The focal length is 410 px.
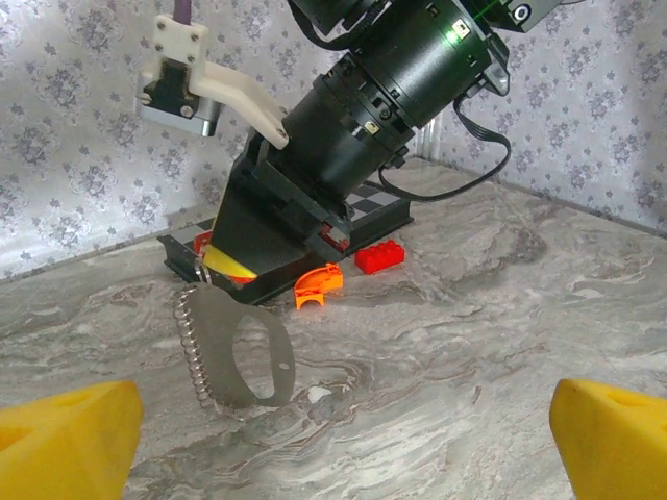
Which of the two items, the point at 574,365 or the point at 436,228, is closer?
the point at 574,365

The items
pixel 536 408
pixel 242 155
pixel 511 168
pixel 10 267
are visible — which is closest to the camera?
pixel 242 155

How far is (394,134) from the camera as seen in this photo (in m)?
0.209

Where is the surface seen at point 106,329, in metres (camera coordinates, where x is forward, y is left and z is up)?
(0.464, 0.265, -0.090)

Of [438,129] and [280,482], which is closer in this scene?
[280,482]

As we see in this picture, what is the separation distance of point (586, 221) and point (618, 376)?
353 mm

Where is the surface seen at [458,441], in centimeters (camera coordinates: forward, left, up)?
(33.9, -10.0, -15.9)

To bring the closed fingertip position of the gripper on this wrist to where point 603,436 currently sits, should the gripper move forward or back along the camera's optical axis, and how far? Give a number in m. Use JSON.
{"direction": "back", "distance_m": 0.017}

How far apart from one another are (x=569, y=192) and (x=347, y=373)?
631 millimetres

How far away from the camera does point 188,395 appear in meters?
0.385

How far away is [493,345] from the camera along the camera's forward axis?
0.433 m

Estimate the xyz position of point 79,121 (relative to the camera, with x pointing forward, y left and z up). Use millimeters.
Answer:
(561, 359, 180)

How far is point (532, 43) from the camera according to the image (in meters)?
0.756

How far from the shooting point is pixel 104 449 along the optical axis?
0.081 m

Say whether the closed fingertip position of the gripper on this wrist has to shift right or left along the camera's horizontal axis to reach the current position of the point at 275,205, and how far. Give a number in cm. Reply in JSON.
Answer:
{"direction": "left", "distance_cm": 3.7}

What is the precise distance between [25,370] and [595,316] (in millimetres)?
621

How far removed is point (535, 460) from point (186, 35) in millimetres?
373

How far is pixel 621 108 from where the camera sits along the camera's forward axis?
2.221 ft

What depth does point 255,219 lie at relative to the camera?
8.94 inches

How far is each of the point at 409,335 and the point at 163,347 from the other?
267mm

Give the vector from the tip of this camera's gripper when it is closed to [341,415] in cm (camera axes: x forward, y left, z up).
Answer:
(27.0, -0.1, -11.1)

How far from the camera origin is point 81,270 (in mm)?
572

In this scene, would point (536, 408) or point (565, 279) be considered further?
point (565, 279)

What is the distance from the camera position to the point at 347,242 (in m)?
0.220

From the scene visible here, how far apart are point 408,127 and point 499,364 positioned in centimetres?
29.6

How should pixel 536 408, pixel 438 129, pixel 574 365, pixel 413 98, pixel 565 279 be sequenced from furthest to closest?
pixel 438 129, pixel 565 279, pixel 574 365, pixel 536 408, pixel 413 98

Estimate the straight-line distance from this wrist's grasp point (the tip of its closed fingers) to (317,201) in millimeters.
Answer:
124
